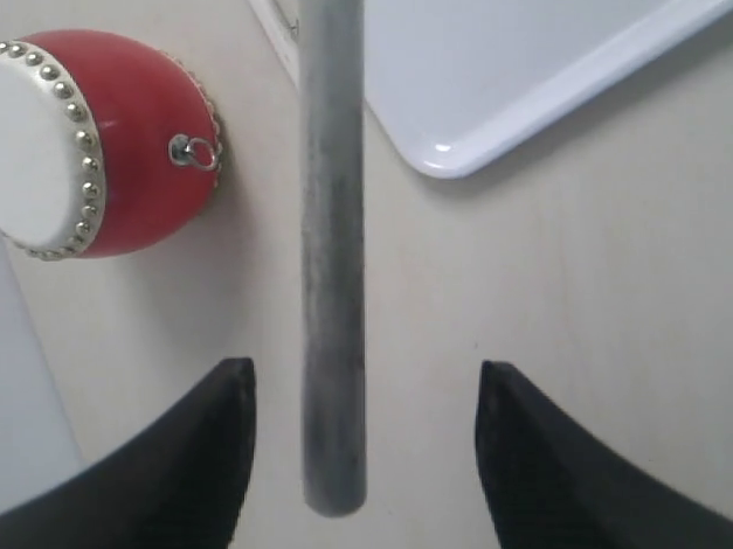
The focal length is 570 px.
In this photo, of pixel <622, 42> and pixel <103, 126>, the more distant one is pixel <103, 126>.
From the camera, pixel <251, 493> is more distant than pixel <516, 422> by 383 mm.
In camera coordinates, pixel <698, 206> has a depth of 254 mm.
